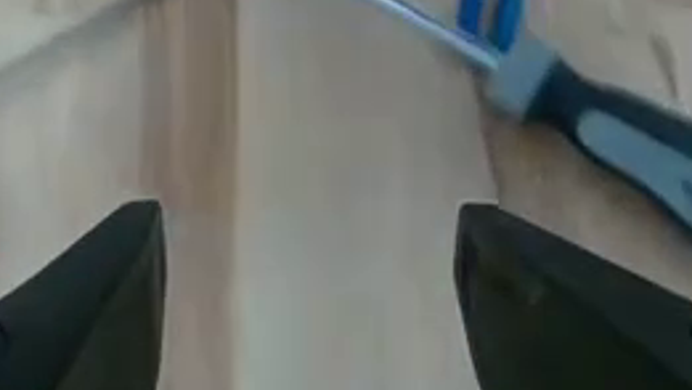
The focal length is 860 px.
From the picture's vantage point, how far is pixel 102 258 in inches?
3.32

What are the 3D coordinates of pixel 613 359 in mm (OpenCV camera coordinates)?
(21, 13, 74)

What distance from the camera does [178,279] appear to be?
203 mm

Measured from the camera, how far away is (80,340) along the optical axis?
0.07m

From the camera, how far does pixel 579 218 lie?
0.755ft

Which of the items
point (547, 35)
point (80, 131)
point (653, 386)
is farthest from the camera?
point (547, 35)

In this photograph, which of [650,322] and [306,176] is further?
[306,176]

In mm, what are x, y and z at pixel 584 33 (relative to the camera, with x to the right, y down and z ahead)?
(71, -49, 265)

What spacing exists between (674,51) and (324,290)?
0.443ft

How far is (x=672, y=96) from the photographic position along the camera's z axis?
0.26 m

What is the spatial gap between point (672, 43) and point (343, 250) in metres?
0.13

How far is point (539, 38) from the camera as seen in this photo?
260mm

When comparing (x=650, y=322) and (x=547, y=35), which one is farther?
(x=547, y=35)

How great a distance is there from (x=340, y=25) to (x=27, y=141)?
96mm

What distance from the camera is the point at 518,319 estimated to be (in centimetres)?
9.0

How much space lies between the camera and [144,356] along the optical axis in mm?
91

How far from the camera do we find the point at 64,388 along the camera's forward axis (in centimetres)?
6.3

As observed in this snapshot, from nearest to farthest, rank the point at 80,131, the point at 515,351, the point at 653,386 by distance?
the point at 653,386
the point at 515,351
the point at 80,131

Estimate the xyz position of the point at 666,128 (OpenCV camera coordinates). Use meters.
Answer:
(0.079, -0.017, 0.226)

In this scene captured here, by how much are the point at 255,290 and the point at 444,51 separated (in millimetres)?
93

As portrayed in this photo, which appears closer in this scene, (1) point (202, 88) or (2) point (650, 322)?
(2) point (650, 322)

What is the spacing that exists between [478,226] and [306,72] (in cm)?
14.5
